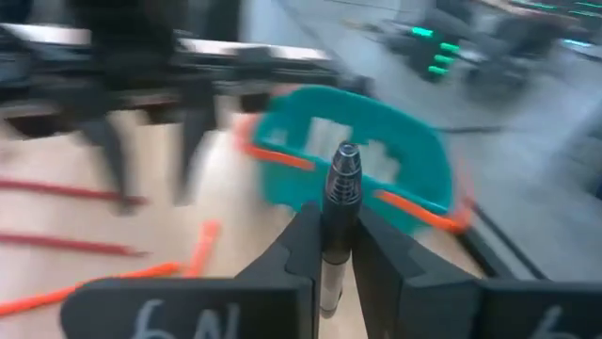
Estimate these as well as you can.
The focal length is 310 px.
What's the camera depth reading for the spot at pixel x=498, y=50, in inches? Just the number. 105.4
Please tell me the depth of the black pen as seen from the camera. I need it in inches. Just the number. 3.2
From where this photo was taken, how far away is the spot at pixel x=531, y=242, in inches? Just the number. 62.0
